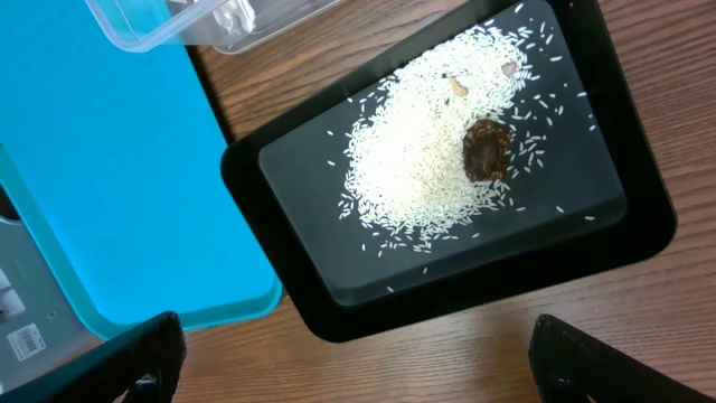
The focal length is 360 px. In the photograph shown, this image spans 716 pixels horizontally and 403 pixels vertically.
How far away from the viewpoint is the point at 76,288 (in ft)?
1.432

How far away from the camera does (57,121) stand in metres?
0.373

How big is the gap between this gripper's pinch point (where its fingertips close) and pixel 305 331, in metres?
0.294

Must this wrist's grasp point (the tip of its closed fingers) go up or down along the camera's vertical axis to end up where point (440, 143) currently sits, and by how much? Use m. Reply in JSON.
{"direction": "up", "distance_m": 0.076}

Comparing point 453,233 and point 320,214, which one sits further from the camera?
point 320,214

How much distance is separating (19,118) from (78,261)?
169mm

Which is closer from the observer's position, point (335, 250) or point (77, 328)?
point (335, 250)

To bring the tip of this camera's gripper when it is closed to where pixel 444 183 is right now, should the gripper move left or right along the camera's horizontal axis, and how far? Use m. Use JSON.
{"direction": "right", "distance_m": 0.068}

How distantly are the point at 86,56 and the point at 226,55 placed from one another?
0.152 m

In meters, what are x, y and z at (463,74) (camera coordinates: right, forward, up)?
(0.075, 0.250, 0.087)

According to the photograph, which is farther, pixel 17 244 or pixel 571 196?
pixel 17 244

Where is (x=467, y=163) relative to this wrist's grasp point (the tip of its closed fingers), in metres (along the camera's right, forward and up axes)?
(0.078, 0.159, 0.060)

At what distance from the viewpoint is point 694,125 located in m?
0.226

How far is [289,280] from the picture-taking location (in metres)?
0.307

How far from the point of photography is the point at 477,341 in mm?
314

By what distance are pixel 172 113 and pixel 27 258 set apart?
267mm

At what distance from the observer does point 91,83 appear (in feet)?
1.137

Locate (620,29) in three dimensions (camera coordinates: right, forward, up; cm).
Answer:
(16.4, 22.2, 10.5)

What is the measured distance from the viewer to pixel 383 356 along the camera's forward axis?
1.144 ft

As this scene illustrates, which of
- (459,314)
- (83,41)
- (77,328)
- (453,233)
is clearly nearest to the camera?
(453,233)

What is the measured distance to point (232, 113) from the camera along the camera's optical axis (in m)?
0.315

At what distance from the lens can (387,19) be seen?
0.257m

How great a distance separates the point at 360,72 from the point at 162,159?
214 millimetres

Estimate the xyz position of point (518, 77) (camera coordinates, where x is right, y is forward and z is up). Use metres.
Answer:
(0.110, 0.242, 0.082)

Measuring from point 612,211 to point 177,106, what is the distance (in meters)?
0.361

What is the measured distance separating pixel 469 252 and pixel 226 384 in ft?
1.084

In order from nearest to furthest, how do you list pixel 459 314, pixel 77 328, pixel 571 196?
pixel 571 196 < pixel 459 314 < pixel 77 328
